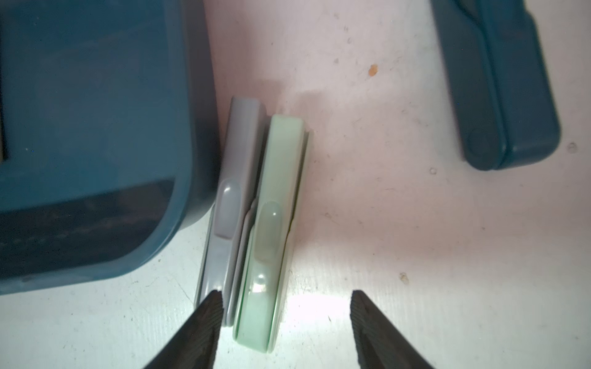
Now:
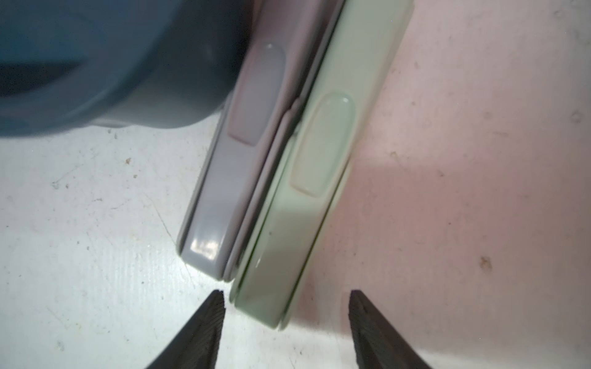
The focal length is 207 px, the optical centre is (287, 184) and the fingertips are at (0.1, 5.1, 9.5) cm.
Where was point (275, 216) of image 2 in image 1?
[251, 278]
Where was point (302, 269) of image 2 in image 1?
[273, 309]
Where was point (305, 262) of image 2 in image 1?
[274, 305]
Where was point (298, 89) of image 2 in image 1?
[253, 197]
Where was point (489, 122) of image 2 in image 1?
[381, 183]
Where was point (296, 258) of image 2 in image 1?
[268, 302]
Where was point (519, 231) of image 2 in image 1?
[419, 251]
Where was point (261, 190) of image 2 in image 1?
[240, 262]
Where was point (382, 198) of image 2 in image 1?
[326, 245]
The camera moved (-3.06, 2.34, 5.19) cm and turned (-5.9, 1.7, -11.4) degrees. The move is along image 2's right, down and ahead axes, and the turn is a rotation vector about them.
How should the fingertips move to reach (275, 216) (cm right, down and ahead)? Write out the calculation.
In image 1: (251, 278)
Lens distortion: small
Corrected for the turn = (251, 278) rotated by (5.9, -1.7, 11.4) degrees = (231, 245)
Parallax in x = 231 − 275 = -44 px
Pixels from centre = 231 − 287 = -56 px
Depth = (focal length × move right − pixels from centre × move ahead) ÷ parallax = (207 × (-3.06) − (-56) × 5.19) ÷ (-44) = (-633.42 − (-290.64)) ÷ (-44) = -342.78 ÷ (-44) = 7.8 cm
Right of the camera = (x − centre x) × depth ÷ focal length = (275 − 287) × 7.8 ÷ 207 = -0.5 cm
Down from the camera = (y − centre y) × depth ÷ focal length = (216 − 184) × 7.8 ÷ 207 = 1.2 cm
From the fingertips = (right, down, depth) − fingertips = (-0.5, 1.2, 7.8) − (0.1, 5.1, 9.5) = (-0.6, -3.9, -1.7) cm
Would closing now pinch that exact spot? no
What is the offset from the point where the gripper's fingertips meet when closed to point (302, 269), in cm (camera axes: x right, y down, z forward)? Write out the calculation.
In image 1: (273, 309)
Lens distortion: small
Corrected for the turn = (273, 309) rotated by (5.9, -1.7, 11.4) degrees = (247, 277)
Parallax in x = 247 − 302 = -55 px
Pixels from centre = 247 − 287 = -40 px
Depth = (focal length × move right − pixels from centre × move ahead) ÷ parallax = (207 × (-3.06) − (-40) × 5.19) ÷ (-55) = (-633.42 − (-207.6)) ÷ (-55) = -425.82 ÷ (-55) = 7.7 cm
Right of the camera ≈ 0.6 cm
Down from the camera ≈ 3.0 cm
From the fingertips = (right, down, depth) − fingertips = (0.6, 3.0, 7.7) − (0.1, 5.1, 9.5) = (0.5, -2.1, -1.8) cm
Would closing now pinch that exact spot? no
